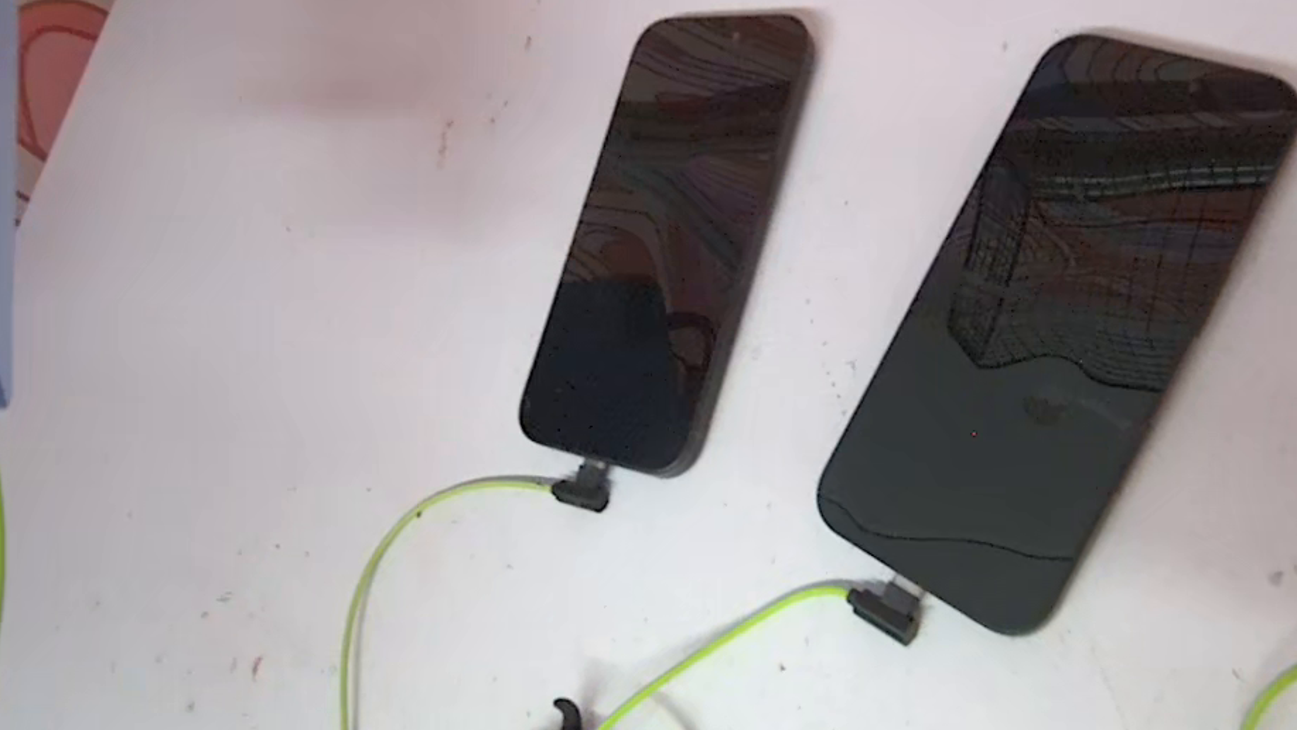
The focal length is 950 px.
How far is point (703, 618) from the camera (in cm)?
27.9
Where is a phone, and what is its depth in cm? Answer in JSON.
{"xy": [1074, 279], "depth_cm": 25.3}
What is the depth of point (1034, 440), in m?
0.246
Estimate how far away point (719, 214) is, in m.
0.310
